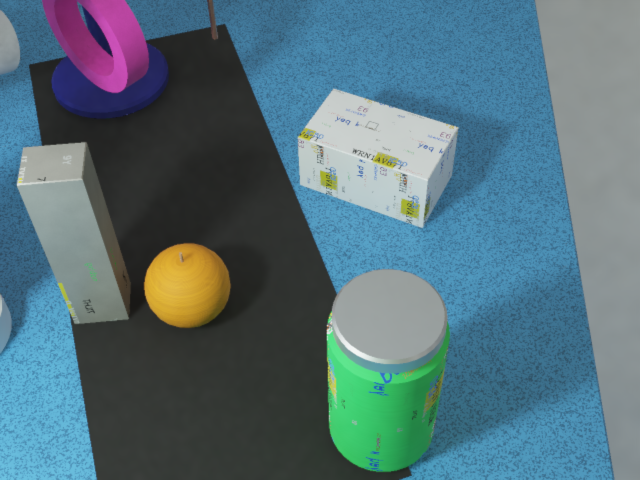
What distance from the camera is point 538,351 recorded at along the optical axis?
0.72 metres

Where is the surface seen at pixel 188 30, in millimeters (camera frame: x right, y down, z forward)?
(-153, -243, 1006)

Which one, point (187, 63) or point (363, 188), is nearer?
point (363, 188)

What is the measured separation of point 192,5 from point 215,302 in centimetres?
47.3

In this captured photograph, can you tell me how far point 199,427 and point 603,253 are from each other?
1.26m

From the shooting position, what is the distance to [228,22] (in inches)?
39.94

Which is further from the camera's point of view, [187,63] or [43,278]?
[187,63]

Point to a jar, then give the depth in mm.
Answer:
[385,368], 540 mm

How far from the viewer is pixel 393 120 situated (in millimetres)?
806

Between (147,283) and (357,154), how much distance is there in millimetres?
219

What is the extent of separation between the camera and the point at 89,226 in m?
0.65

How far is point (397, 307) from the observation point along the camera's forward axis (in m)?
0.56

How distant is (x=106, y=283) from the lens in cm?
70.5

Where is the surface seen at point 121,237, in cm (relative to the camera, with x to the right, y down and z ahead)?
(-18.4, -0.2, 80.5)

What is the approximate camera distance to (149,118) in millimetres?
909

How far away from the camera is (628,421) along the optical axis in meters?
1.50

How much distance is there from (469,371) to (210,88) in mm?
429

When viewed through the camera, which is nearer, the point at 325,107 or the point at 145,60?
the point at 145,60
